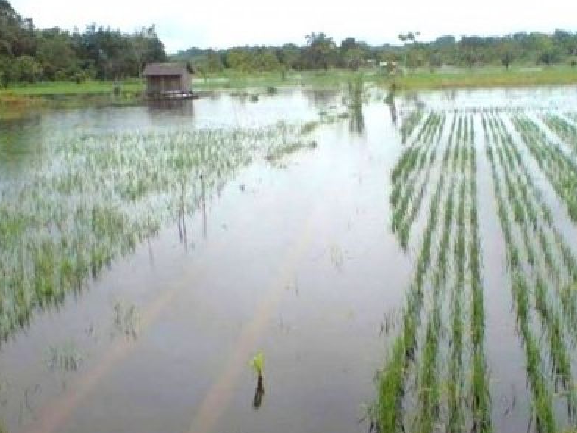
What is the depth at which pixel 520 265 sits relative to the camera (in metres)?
7.21

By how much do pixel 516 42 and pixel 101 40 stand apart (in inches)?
1495

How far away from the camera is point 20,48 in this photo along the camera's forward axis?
172 feet

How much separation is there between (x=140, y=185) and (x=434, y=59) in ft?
179

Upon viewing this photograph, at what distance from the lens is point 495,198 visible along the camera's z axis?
10.6 metres

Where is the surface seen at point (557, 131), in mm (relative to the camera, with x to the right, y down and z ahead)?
(6699, -2130, 18413)

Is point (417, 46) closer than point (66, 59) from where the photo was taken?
No

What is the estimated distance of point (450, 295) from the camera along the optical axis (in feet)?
21.2

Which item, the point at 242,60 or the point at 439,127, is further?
the point at 242,60

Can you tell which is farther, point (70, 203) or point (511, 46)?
point (511, 46)

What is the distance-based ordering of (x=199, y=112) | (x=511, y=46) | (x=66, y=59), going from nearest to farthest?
1. (x=199, y=112)
2. (x=66, y=59)
3. (x=511, y=46)

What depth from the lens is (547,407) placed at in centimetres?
413

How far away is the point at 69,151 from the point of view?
18.8 m

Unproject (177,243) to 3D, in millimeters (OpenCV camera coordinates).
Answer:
(-1342, 331, 9262)

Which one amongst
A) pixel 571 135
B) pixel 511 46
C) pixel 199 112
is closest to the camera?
pixel 571 135

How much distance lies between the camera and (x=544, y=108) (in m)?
26.1

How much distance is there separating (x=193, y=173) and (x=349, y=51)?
186ft

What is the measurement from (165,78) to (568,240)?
35.9m

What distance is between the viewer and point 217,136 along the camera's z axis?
69.5 ft

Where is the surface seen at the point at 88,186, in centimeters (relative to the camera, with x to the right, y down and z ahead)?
(-346, -52, 1340)

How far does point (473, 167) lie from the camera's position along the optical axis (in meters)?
13.5

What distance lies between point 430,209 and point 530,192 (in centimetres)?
175

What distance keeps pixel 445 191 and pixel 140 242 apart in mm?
4679
